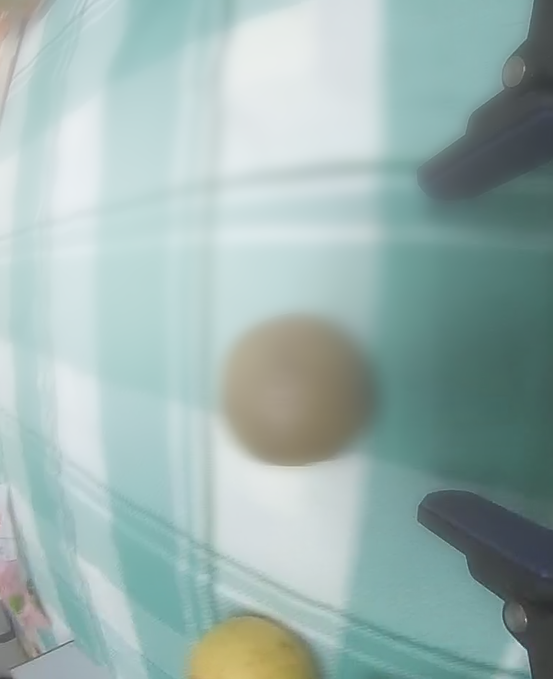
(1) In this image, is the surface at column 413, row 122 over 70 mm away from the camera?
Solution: yep
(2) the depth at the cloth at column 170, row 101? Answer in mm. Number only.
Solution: 194
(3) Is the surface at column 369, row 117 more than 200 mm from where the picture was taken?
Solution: nope
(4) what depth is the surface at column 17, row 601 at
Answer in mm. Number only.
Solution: 435
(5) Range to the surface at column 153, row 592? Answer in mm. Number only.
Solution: 252
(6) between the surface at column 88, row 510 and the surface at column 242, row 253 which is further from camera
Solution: surface at column 88, row 510
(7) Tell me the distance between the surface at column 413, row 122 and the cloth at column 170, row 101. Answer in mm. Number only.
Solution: 128
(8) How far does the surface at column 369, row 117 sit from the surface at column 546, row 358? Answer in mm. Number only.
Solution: 96
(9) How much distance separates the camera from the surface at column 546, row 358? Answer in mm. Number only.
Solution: 108
